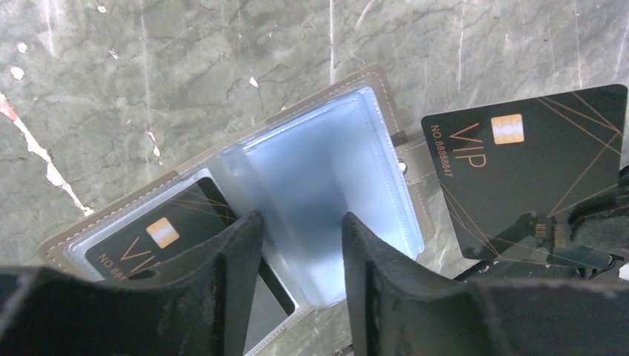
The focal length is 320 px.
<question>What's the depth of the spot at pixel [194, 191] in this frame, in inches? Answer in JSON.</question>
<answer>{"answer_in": 5.2}</answer>
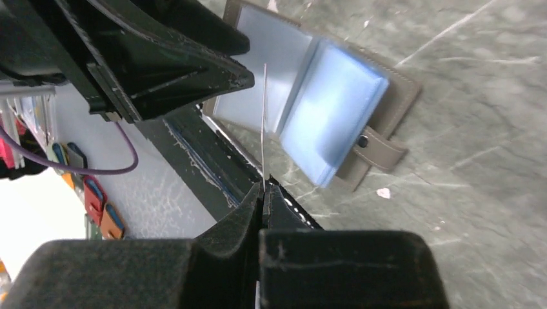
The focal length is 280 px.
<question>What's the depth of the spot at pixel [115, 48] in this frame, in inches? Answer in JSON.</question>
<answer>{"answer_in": 5.9}</answer>
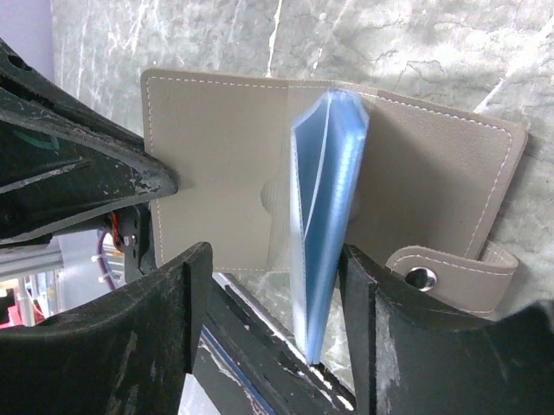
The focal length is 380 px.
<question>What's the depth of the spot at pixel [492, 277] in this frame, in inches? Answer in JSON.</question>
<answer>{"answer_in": 4.8}</answer>
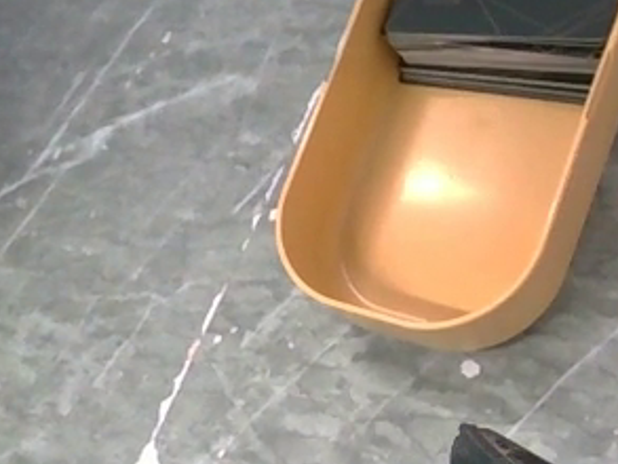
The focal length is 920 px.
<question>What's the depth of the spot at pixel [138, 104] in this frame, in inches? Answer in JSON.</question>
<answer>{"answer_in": 18.4}</answer>
